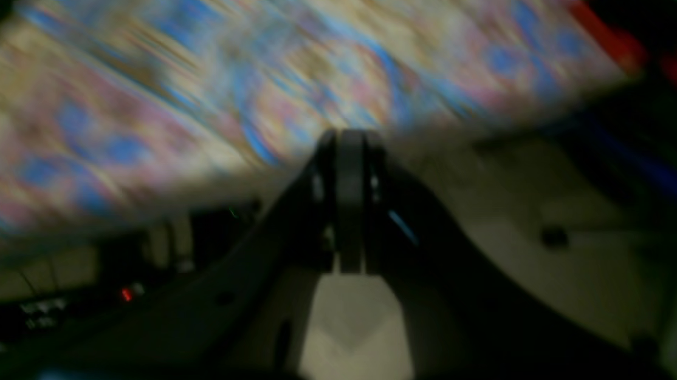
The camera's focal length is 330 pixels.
is the surface at column 380, row 24 further away than 90 mm from cam
True or false? -> true
How far back from the lens is the surface at column 54, row 8? -> approximately 186 mm
At what distance from the camera does the surface at column 587, row 67 appear? -> approximately 182 mm
What's the depth of the surface at column 546, row 101 in this frame? -> approximately 184 mm
